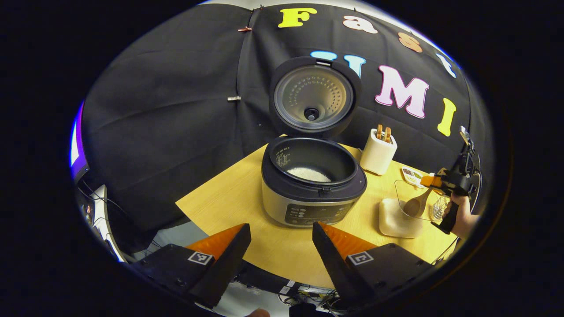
Question: Is the surface at (219, 129) nearer the camera than the surface at (202, 90), or is it the reverse?
Answer: surface at (202, 90)

Question: Camera-wise, the surface at (339, 120) or the surface at (298, 240), which is closer?
Answer: surface at (298, 240)

Question: Estimate the distance between the camera and the surface at (168, 134). In centimeters, please. Number only.
Answer: 55.7

